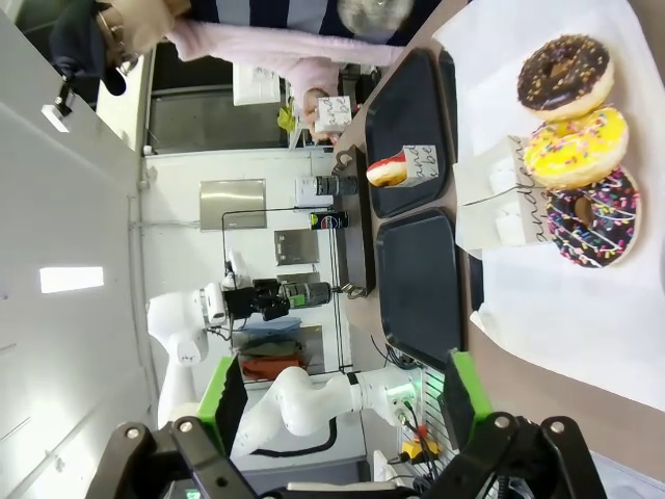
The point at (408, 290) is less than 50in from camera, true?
yes
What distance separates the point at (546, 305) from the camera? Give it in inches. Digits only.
13.1
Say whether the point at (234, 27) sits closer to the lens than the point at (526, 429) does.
no
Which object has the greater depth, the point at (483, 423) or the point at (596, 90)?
point at (596, 90)
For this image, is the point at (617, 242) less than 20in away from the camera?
yes
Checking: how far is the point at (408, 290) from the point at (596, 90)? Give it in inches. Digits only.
19.7
